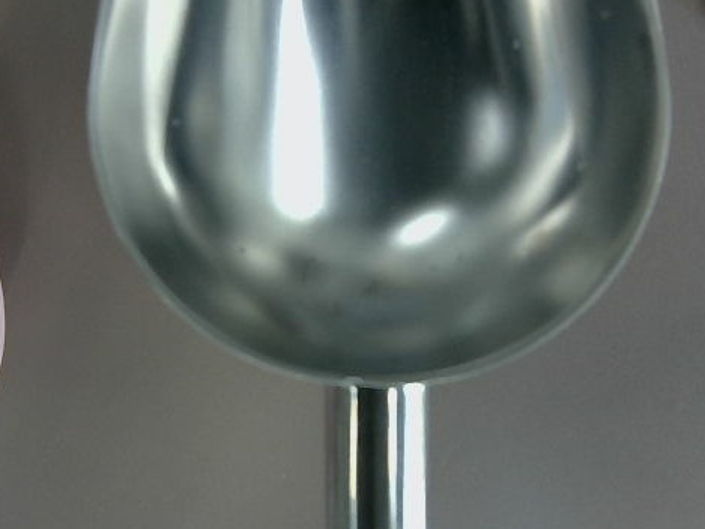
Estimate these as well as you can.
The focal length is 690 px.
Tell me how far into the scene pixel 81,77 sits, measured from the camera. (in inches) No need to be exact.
11
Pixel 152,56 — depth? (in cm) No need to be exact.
13
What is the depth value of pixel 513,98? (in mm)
137
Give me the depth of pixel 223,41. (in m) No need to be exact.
0.13
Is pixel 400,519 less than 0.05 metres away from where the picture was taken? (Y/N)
N
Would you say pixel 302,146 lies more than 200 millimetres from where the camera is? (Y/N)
N
